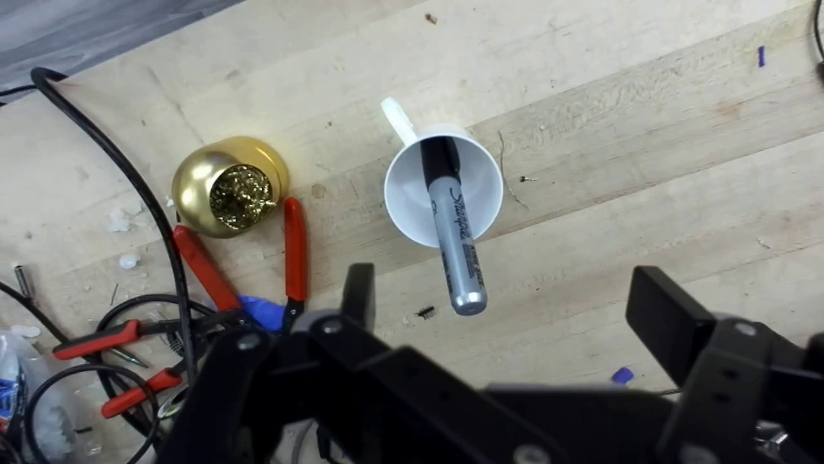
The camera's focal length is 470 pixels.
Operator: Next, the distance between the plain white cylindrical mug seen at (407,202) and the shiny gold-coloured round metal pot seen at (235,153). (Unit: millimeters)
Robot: 122 millimeters
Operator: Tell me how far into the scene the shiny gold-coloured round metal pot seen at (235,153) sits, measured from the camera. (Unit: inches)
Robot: 12.7 inches
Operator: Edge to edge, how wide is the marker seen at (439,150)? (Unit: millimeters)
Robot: 20 millimeters
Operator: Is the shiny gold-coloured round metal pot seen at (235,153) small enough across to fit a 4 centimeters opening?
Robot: No
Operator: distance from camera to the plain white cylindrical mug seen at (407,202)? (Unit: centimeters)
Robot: 31.9 centimeters
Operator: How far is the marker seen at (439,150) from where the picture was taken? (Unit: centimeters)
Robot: 31.6 centimeters
